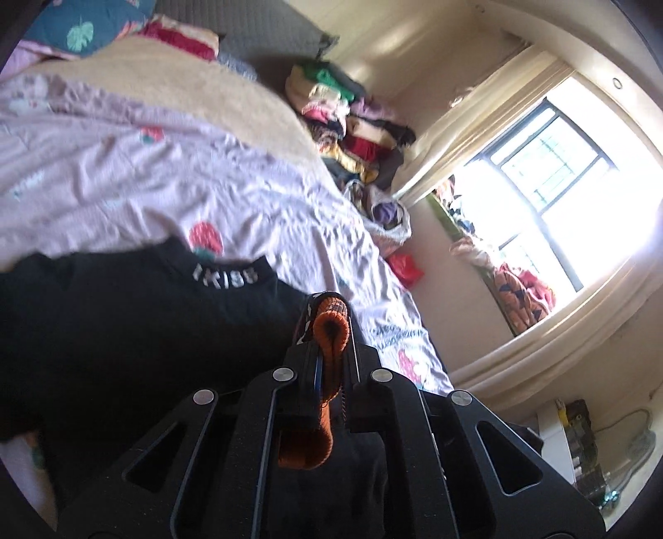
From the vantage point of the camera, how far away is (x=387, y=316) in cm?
51.7

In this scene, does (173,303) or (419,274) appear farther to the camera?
(419,274)

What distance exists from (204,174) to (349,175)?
136.8 centimetres

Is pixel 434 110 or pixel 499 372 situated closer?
pixel 499 372

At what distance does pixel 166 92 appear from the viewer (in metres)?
0.46

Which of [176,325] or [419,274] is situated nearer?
[176,325]

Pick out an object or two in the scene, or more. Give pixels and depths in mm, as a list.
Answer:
- black sweatshirt (124, 332): 157 mm

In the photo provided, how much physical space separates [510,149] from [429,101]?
0.97 metres

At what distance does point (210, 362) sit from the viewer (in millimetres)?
207

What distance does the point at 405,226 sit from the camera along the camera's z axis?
1573mm

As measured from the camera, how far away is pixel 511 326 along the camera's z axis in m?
1.25

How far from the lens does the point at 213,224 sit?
33.5 cm

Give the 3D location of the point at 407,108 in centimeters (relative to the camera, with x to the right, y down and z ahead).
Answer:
(68.1, -140.5, 190.7)

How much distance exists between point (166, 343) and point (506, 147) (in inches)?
111.83

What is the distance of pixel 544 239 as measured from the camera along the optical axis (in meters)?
1.58

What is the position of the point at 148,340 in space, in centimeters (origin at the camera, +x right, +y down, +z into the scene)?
(-15.8, 6.5, 17.3)

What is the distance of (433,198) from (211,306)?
179.2 cm

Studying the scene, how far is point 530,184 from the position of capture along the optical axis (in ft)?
5.78
